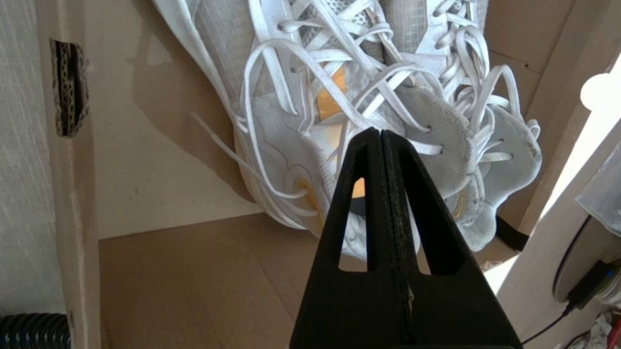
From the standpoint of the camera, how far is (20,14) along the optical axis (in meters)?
0.245

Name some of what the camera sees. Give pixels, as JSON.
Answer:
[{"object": "shoes", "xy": [316, 51]}]

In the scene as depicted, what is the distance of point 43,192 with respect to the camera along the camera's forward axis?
29.4 cm

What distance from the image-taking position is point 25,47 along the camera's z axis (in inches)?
9.98

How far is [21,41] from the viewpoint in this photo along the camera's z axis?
0.823 feet

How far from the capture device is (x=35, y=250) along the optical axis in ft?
1.005

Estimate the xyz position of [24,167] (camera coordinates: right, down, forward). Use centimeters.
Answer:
(-17.9, -0.4, 28.1)

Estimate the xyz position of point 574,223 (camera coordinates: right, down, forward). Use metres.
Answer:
(0.491, 0.092, 0.763)

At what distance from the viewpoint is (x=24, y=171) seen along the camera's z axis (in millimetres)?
282

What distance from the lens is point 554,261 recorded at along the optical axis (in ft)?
2.653

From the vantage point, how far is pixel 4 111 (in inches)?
10.33
